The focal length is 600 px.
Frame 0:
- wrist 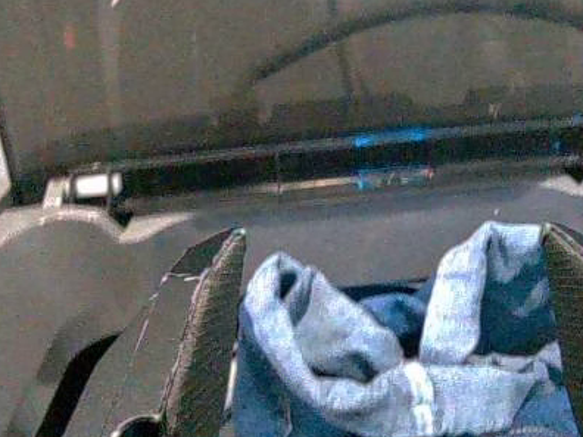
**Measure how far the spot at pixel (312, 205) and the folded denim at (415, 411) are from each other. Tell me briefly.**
Roughly 13.4 cm in a straight line.

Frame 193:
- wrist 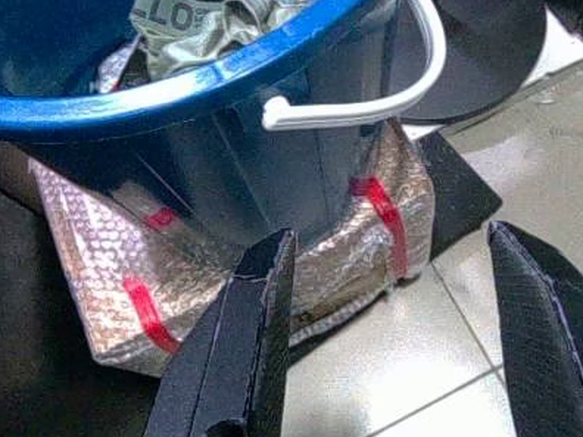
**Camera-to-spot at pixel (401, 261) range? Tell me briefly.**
63.5 cm, roughly.

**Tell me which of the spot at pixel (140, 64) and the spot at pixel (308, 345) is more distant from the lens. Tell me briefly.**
Farther: the spot at pixel (308, 345)

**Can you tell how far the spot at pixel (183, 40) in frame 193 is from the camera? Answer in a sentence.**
Its depth is about 45.3 cm.

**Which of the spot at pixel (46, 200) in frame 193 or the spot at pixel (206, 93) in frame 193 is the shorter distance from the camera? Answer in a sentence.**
The spot at pixel (206, 93) in frame 193 is in front.

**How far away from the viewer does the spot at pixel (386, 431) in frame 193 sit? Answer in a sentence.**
The spot at pixel (386, 431) in frame 193 sits about 69.4 cm away.

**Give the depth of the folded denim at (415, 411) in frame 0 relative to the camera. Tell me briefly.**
Roughly 32.0 cm.

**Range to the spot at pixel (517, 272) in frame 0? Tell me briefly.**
Roughly 37.1 cm from the viewpoint.

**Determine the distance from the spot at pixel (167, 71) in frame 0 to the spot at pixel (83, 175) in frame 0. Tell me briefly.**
8.4 cm or so.

